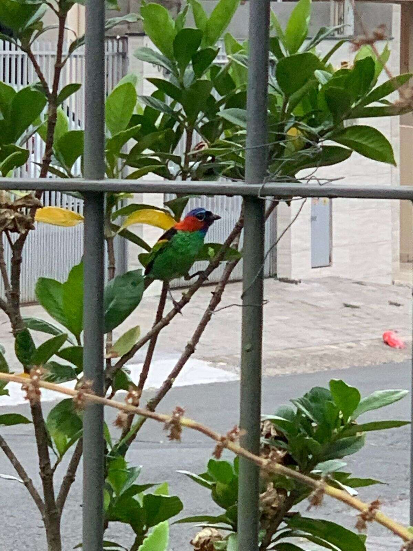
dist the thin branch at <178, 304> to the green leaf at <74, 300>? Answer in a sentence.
A straight line from the thin branch at <178, 304> to the green leaf at <74, 300> would be 15 centimetres long.
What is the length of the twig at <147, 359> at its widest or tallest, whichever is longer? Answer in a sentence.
From one end to the other, the twig at <147, 359> is roughly 18 centimetres.
